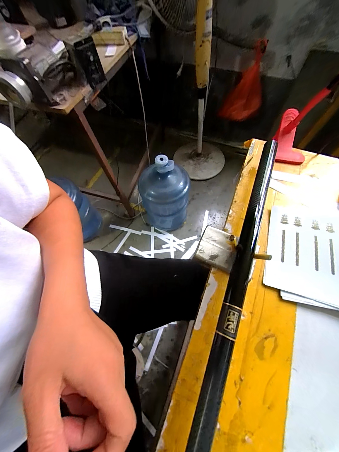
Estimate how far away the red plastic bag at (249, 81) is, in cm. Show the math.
Endpoints: (267, 40), (224, 118)
True size ~ 54.4 cm
Size in the image = sqrt((267 - 224)**2 + (118 - 40)**2) = 89 px
Focal length ~ 160 px
Depth = focal length * true size / size in the image = 160 * 54.4 / 89 = 97.8 cm
